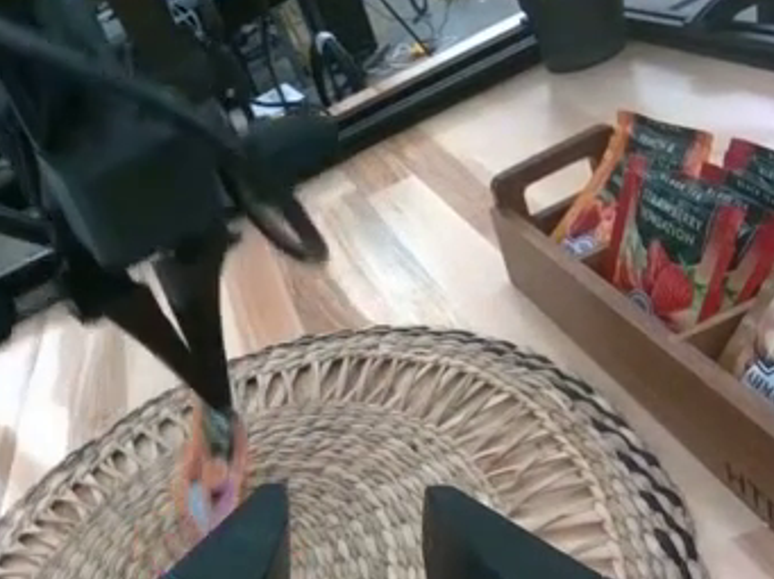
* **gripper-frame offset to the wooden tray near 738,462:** Right by 140 millimeters; down by 55 millimeters; forward by 126 millimeters.
